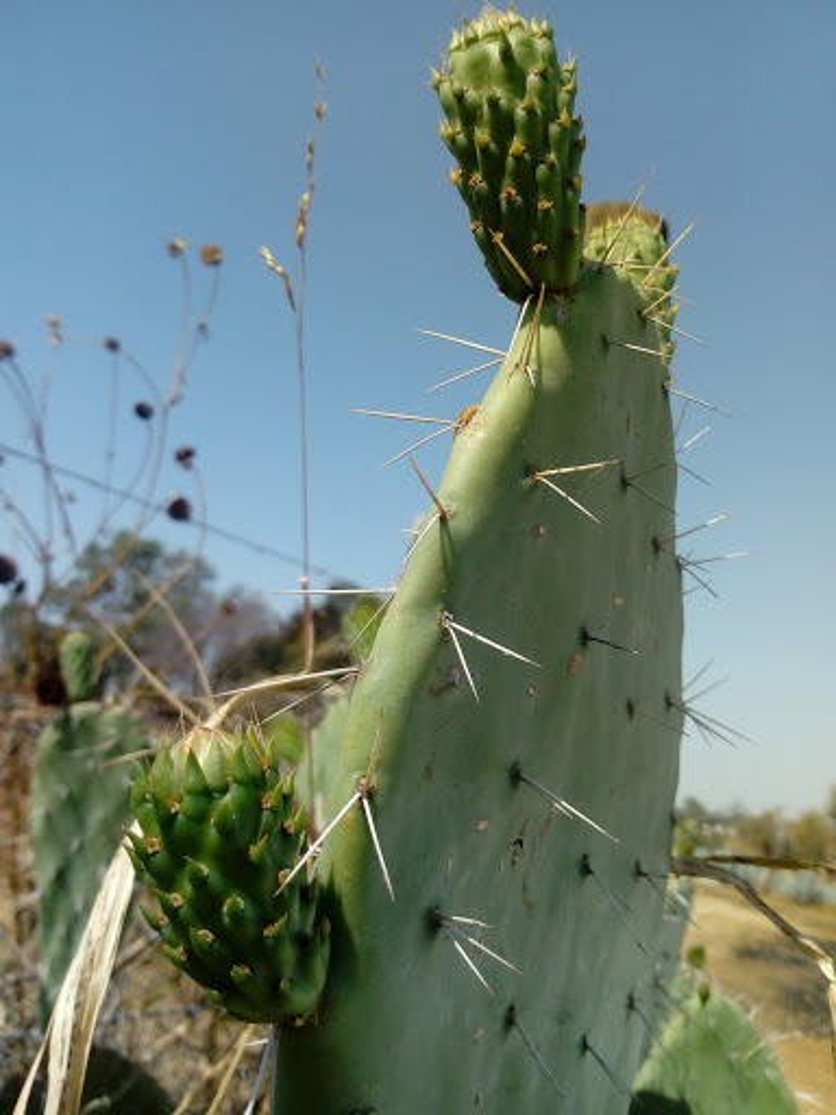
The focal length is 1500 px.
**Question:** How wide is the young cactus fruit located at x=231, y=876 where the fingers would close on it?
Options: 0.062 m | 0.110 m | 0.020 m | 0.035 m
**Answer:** 0.035 m

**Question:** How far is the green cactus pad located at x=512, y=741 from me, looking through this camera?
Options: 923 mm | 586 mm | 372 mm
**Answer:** 372 mm

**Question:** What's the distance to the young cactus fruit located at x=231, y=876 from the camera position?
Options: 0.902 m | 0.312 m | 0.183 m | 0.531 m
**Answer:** 0.312 m

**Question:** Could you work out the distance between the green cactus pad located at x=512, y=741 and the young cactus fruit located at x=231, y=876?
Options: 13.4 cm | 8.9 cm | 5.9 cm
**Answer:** 8.9 cm

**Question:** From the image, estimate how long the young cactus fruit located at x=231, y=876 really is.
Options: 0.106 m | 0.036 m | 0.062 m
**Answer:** 0.062 m

